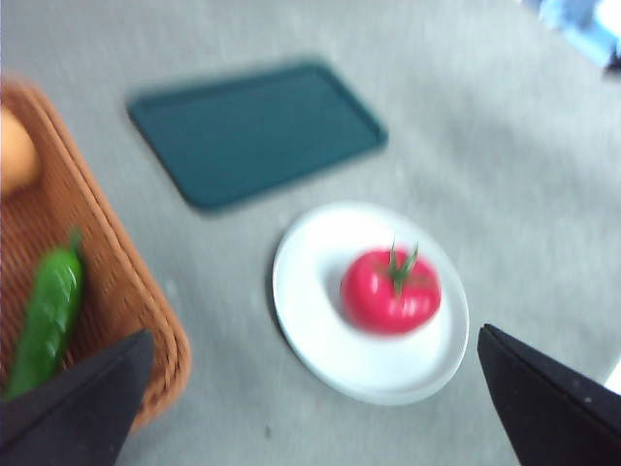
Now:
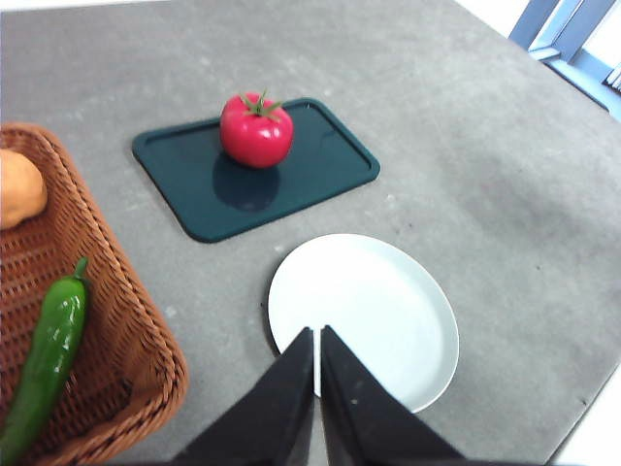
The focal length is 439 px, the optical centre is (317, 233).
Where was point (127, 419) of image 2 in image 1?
hidden
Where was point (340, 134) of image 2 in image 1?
[346, 100]
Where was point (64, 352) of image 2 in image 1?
[59, 329]
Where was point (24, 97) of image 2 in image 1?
[13, 56]
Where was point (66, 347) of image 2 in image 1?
[61, 323]
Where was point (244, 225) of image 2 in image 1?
[246, 197]
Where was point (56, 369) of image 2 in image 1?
[51, 348]
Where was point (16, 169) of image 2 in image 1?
[7, 138]
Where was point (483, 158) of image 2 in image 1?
[496, 128]
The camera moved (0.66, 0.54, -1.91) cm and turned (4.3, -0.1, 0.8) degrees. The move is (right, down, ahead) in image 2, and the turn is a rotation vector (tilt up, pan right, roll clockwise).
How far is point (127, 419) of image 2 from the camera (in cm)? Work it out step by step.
Match in image 1: hidden, so can't triangulate
Estimated depth ≈ 27.1 cm
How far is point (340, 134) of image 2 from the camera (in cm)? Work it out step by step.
Match in image 1: (346, 100)
Lens distortion: small
Corrected for the turn = (346, 100) rotated by (-4.3, 0.1, -0.8) degrees = (345, 135)
Parallax in x = 345 - 340 = 5 px, too small to triangulate
Estimated depth ≈ 61.5 cm
